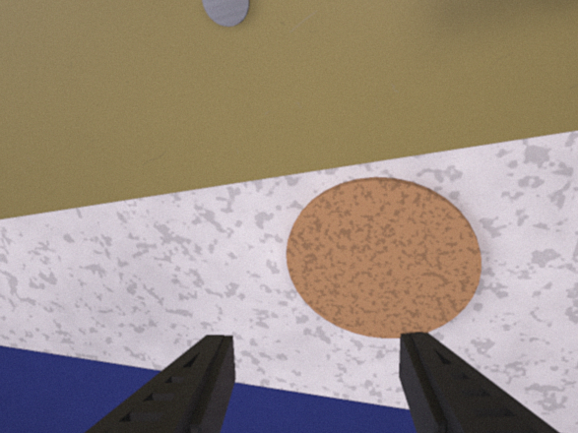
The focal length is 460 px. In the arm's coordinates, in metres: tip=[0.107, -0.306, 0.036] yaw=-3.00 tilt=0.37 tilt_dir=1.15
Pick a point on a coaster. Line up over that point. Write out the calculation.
Coaster: pixel (383, 257)
Spot straight below the gripper: (366, 164)
Error right in the image: about 0.011 m
Error up in the image: about -0.047 m
Image right, in the arm's axes = (cos(yaw), sin(yaw)) = (cos(-3.00), sin(-3.00)) = (-0.990, -0.141)
Image up, in the arm's axes = (-sin(yaw), cos(yaw)) = (0.141, -0.990)
Move = error right * image right + error up * image up = 0.011 * (-0.990, -0.141) + (-0.047) * (0.141, -0.990) = (-0.018, 0.045) m
Target = tip + move = (0.107, -0.306) + (-0.018, 0.045) = (0.089, -0.261) m
Distance to move = sqrt((-0.018)^2 + 0.045^2) = 0.048 m
Lined up already (within 0.02 m)? 0.048 >= 0.02, so no
